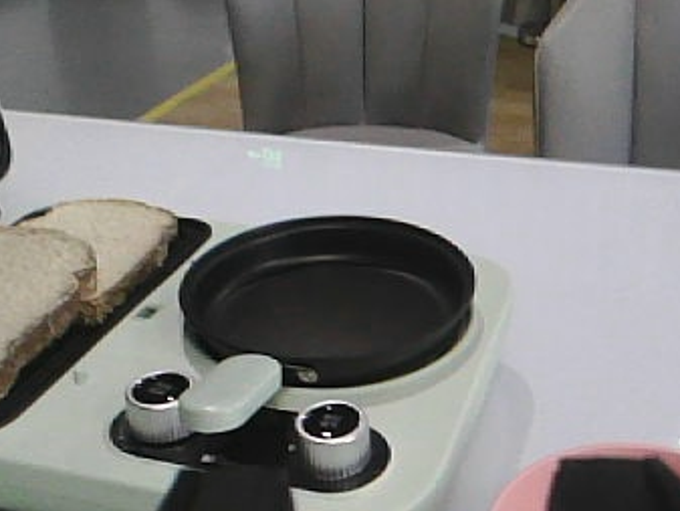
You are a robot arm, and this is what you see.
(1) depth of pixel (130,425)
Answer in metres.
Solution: Approximately 0.464 m.
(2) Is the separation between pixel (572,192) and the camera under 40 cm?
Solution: No
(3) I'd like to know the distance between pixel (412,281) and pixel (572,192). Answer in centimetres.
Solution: roughly 29.8 cm
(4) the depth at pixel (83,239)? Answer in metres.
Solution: 0.631 m, roughly.
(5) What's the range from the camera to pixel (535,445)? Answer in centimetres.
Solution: Estimated at 53.9 cm.
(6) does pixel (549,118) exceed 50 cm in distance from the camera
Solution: Yes
